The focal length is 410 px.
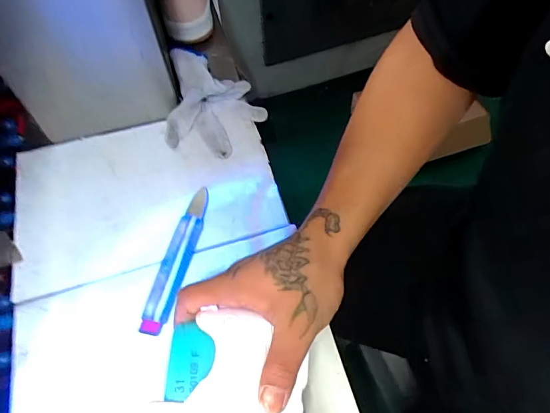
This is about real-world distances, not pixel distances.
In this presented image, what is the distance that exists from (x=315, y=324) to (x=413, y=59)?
232 millimetres

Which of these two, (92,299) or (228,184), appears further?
(228,184)

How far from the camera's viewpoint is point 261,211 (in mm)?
458

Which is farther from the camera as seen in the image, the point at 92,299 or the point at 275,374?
the point at 92,299

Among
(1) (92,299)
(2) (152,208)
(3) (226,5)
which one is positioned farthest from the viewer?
(3) (226,5)

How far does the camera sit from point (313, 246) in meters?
0.31

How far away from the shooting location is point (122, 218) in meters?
0.46

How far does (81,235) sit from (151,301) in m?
0.12

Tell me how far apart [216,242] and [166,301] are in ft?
0.27

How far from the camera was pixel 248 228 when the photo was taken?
0.45 metres

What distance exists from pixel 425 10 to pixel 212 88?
28.0 centimetres

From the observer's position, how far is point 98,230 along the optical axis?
0.45m

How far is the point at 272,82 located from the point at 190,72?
852 mm

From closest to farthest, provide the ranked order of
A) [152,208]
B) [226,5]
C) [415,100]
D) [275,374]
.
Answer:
[275,374] < [415,100] < [152,208] < [226,5]

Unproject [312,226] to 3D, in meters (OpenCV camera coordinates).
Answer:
(0.030, 0.016, 0.325)

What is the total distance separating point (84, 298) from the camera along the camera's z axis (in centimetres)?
41.5

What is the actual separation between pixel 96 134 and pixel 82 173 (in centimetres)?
6.2

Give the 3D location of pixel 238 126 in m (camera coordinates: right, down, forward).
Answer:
(-0.046, -0.101, 0.514)

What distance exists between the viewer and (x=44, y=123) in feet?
1.61

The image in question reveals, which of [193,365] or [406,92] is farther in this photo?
[406,92]

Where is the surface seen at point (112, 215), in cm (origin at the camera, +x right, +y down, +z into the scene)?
(-18.3, 1.0, 46.1)

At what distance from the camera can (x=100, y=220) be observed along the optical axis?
0.46m

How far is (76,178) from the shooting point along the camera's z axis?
0.48 meters
